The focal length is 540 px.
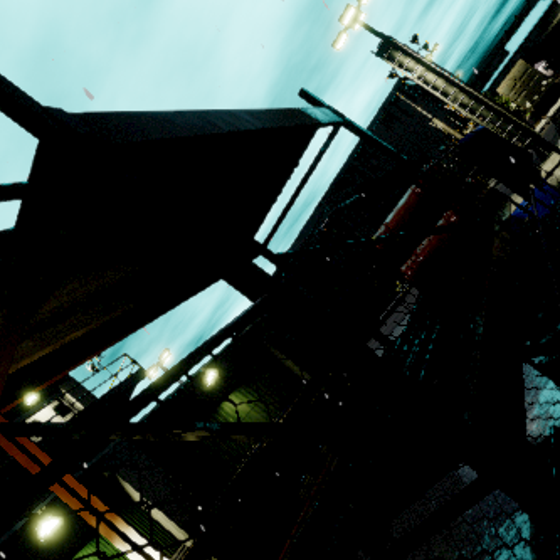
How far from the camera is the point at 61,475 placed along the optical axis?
1012 millimetres

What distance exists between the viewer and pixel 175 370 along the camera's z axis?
1.44 m

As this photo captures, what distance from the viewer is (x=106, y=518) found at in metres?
2.93

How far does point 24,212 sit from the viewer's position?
2.54 metres

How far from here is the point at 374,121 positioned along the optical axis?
76.7m

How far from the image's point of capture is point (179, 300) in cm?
510

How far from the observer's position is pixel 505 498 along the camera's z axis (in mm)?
6559

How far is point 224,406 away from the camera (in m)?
14.4

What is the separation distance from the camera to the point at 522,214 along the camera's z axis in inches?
795
